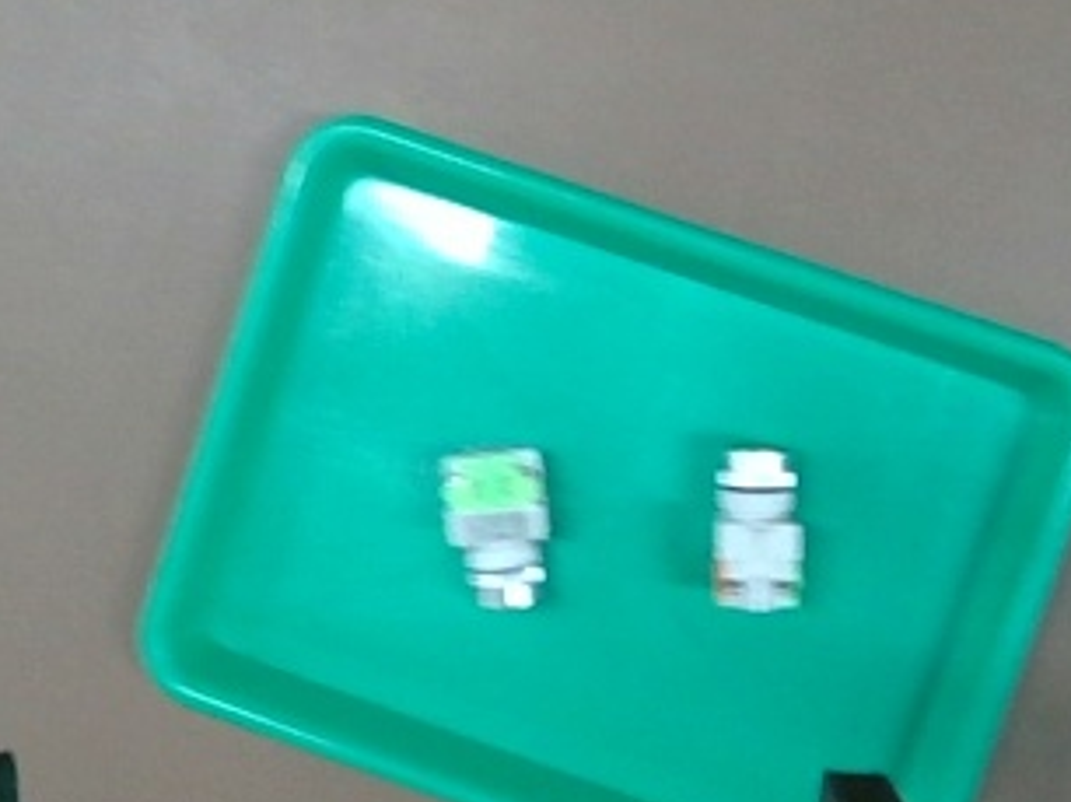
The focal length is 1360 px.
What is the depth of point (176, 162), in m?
0.572
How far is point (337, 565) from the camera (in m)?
0.575
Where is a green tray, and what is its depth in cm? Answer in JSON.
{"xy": [449, 299], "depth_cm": 56.6}
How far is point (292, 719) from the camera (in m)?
0.561
